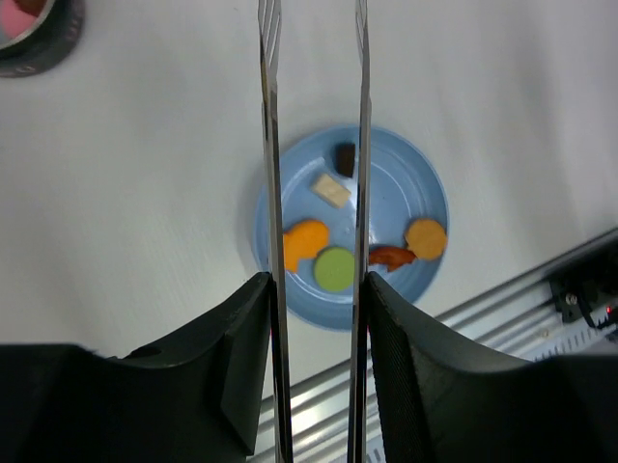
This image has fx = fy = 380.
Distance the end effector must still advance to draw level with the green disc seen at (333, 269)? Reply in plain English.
About 131 mm.
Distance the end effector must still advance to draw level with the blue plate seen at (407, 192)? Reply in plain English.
About 203 mm.
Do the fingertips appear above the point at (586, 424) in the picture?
Yes.
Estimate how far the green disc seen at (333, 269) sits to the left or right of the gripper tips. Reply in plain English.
From here, 17 mm to the right.
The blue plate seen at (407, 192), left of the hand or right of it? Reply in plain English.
Right for the blue plate seen at (407, 192).
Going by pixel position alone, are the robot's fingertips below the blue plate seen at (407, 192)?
Yes.
